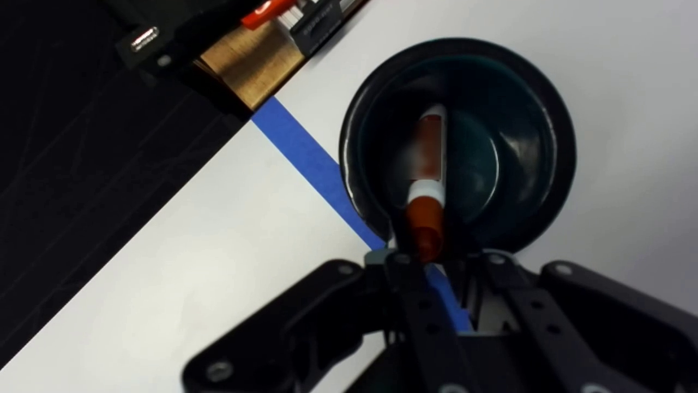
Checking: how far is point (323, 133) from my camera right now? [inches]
10.9
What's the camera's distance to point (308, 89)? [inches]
11.0
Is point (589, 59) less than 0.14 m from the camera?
No.
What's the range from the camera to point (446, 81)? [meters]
0.197
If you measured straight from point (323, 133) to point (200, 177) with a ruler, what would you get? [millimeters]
94
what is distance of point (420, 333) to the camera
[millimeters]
86
